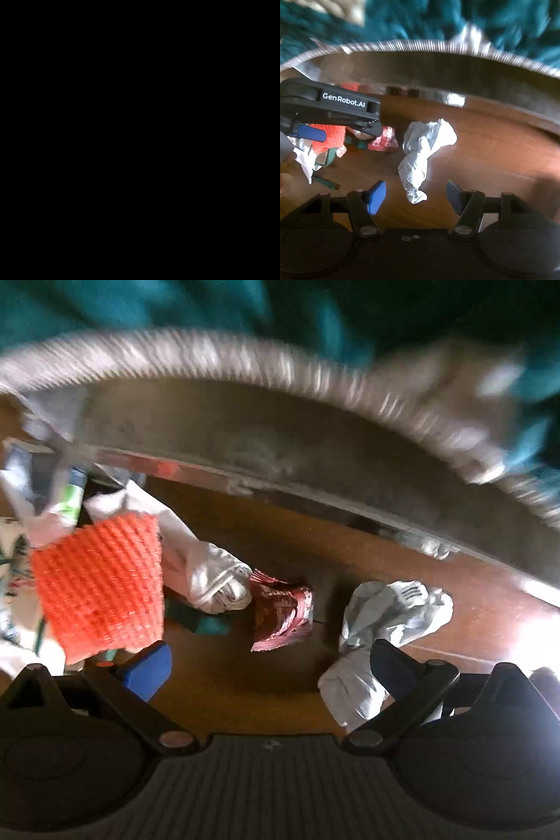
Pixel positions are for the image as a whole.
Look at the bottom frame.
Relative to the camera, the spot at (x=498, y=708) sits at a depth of 6 centimeters.
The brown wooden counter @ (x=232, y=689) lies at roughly 23 centimeters from the camera.
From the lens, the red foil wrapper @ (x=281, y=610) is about 20 centimeters away.
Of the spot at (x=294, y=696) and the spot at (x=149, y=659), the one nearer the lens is the spot at (x=149, y=659).
